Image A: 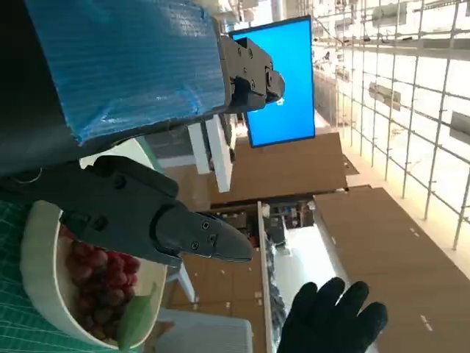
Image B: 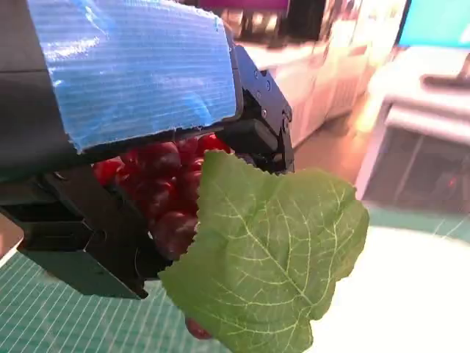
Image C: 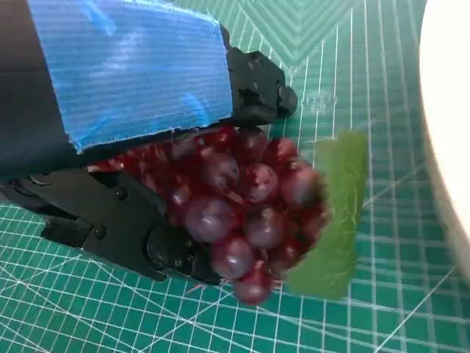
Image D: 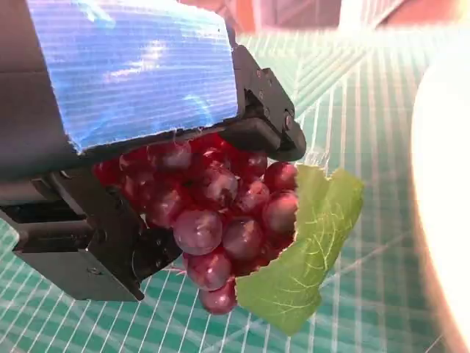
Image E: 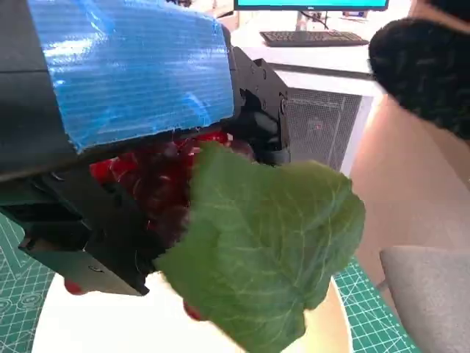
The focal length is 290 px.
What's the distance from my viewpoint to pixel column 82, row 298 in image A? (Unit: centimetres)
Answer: about 30.5 cm
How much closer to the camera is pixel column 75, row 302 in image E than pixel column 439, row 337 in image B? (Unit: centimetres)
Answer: 3.9 cm
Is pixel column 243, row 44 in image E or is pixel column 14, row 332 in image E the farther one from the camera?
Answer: pixel column 243, row 44 in image E
